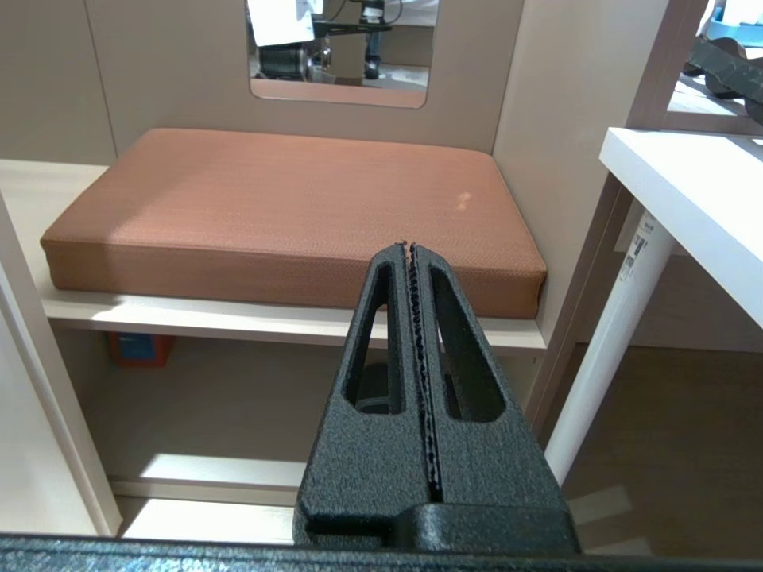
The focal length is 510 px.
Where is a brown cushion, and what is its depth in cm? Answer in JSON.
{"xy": [247, 217], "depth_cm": 72.7}
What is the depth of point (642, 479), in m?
1.037
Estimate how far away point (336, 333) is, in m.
0.675
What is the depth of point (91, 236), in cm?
67.1
